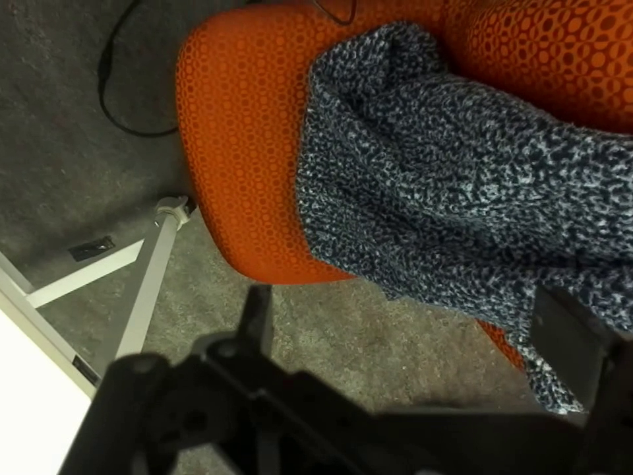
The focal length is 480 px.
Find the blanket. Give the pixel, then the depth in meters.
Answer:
(475, 192), 0.527 meters

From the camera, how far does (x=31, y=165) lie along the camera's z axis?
55.02 inches

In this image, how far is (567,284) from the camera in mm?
474

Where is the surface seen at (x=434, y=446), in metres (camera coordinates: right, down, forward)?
(0.020, 0.036, 0.084)

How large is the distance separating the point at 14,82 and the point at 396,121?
114.6cm

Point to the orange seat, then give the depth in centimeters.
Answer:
[244, 165], 87.1 centimeters

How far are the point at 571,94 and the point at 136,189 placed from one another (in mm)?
1272

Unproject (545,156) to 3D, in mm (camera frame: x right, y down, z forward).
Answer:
(210, -75, 449)

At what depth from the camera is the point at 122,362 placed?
0.106m

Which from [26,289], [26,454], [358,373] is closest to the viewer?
[26,454]

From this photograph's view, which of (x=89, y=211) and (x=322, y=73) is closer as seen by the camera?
(x=322, y=73)

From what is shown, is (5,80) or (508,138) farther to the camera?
(5,80)

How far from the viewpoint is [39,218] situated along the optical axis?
1476 mm

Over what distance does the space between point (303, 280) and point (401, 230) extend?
0.361 m

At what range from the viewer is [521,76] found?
0.532m

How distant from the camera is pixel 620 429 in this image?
3.27 inches

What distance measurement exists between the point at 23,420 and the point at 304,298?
1088 mm

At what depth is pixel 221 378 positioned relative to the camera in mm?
107

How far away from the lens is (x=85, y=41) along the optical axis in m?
1.265
